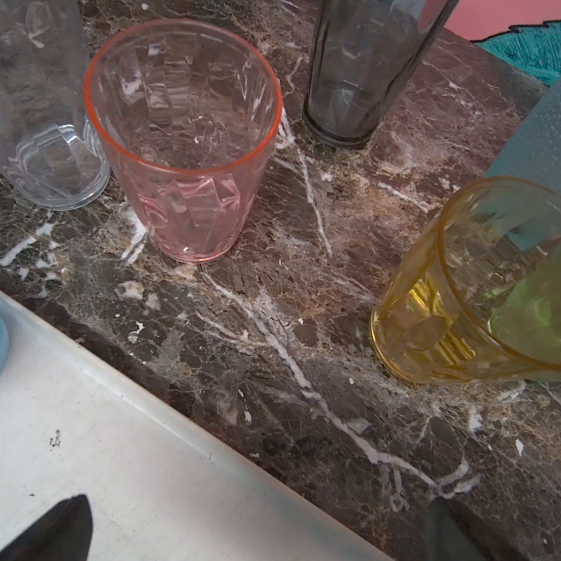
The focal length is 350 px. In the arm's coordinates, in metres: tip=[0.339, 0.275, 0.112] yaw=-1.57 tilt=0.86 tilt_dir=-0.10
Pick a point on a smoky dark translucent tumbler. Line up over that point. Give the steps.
Smoky dark translucent tumbler: at (375, 37)
Spot straight below the gripper: (230, 497)
Offset right in the image ≈ 0.074 m
Offset up in the image ≈ 0.229 m
Image right, in the arm's axes = (cos(yaw), sin(yaw)) = (cos(-1.57), sin(-1.57)) = (0.001, -1.000)
Image up, in the arm's axes = (-sin(yaw), cos(yaw)) = (1.000, 0.001)
Move = offset right × image right + offset up × image up = 0.074 × (0.001, -1.000) + 0.229 × (1.000, 0.001) = (0.229, -0.074) m
Goal = tip + move = (0.339, 0.275) + (0.229, -0.074) = (0.568, 0.201) m
Distance to move = √(0.229² + (-0.074)²) = 0.241 m
Lined up already (within 0.02 m)? 0.241 ≥ 0.02, so no
